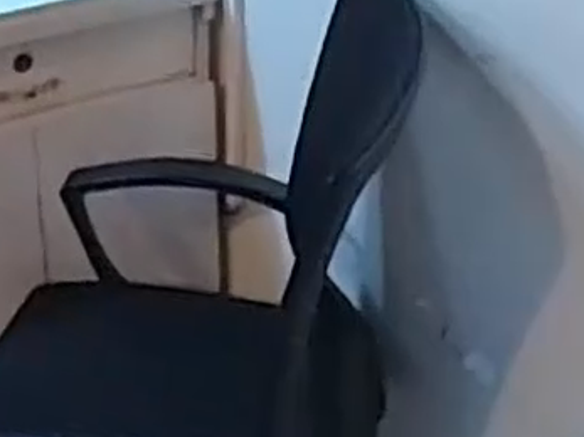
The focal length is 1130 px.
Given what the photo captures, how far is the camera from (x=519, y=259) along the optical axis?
129.4 centimetres

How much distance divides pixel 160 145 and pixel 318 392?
450mm

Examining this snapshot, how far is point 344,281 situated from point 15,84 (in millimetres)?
490

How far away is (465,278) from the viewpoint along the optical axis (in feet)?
4.409

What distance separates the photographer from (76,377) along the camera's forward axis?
4.984ft

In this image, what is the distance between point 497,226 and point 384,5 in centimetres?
27.8

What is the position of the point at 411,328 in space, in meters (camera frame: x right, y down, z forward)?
(0.138, 0.129, 1.402)

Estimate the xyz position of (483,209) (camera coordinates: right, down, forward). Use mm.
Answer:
(209, -12, 1313)

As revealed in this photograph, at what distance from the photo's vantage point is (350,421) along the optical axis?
4.286 feet

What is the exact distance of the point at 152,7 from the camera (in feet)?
4.853

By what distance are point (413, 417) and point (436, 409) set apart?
0.125 feet

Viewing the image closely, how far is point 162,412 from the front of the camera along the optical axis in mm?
1637

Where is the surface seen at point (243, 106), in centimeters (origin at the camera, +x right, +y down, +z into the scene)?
(-6.7, -15.3, 154.6)

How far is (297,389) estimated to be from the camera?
1.079 m

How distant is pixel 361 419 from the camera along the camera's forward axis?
1.311m

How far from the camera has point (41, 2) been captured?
53.04 inches

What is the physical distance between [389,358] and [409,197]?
20.3cm
